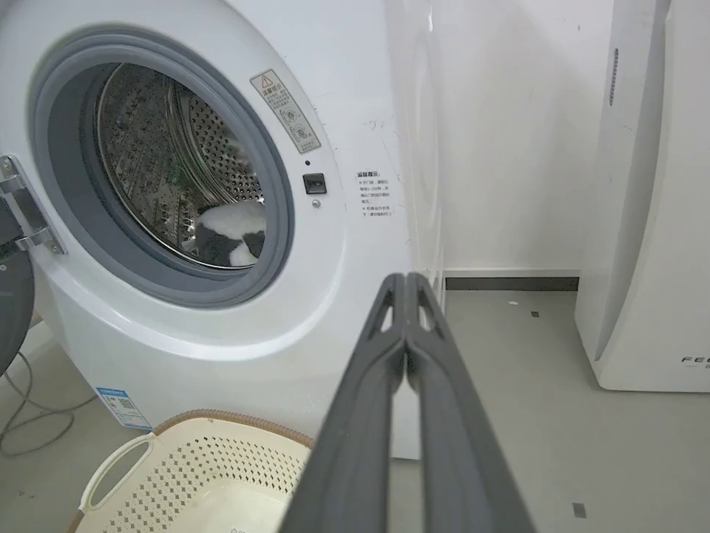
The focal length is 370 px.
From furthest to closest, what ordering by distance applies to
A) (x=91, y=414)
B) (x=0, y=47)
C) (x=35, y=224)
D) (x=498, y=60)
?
(x=91, y=414), (x=498, y=60), (x=35, y=224), (x=0, y=47)

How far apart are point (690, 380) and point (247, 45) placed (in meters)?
0.804

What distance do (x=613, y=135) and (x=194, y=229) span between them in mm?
730

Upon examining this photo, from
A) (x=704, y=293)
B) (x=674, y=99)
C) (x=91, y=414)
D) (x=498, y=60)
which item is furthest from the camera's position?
(x=91, y=414)

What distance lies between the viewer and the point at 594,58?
0.637m

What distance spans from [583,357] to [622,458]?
0.222 metres

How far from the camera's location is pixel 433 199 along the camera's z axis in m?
0.652

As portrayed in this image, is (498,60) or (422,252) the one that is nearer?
(422,252)

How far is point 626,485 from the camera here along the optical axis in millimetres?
484

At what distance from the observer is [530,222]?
2.735 feet

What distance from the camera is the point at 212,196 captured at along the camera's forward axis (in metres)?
0.758

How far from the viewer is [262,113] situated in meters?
0.367

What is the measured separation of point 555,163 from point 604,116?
22.8 centimetres

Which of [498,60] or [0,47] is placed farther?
[498,60]

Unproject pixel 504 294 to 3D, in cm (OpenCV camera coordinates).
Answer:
(40.1, 7.4, 94.0)

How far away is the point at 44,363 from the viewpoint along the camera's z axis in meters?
1.055

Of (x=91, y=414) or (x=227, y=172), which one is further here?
(x=91, y=414)

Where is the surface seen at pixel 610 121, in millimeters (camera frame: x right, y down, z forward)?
(388, -222, 506)

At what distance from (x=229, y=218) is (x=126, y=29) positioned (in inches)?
14.20

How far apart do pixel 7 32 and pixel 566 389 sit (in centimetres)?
94.0

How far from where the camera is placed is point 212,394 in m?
0.605

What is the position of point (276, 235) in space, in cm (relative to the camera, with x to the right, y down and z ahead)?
(-8.9, -3.6, 43.2)

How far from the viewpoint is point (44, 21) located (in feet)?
1.255
